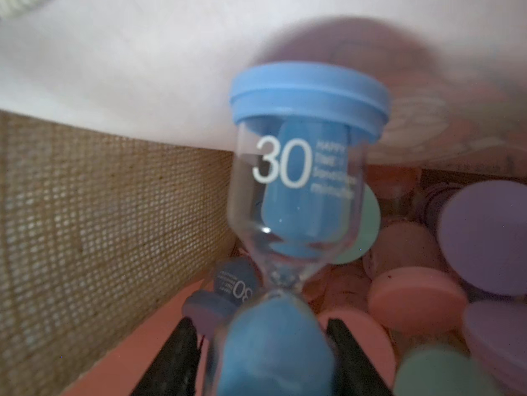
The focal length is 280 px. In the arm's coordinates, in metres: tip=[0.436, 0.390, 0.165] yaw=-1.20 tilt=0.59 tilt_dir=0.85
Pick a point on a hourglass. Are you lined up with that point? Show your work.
Hourglass: at (310, 111)
Spot straight below the gripper: (270, 331)
Error right in the picture ~ 0.021 m
Error up in the picture ~ 0.059 m
Picture right, in the arm's axes = (cos(yaw), sin(yaw)) = (cos(-1.20), sin(-1.20)) = (0.362, -0.932)
Picture up, in the arm's axes = (-sin(yaw), cos(yaw)) = (0.932, 0.362)
Move = error right * picture right + error up * picture up = 0.021 * (0.362, -0.932) + 0.059 * (0.932, 0.362) = (0.063, 0.002) m
Target = tip + move = (0.436, 0.390) + (0.063, 0.002) = (0.499, 0.392) m
Length of the move = sqrt(0.063**2 + 0.002**2) = 0.063 m
Lined up (within 0.02 m)? 0.063 >= 0.02, so no
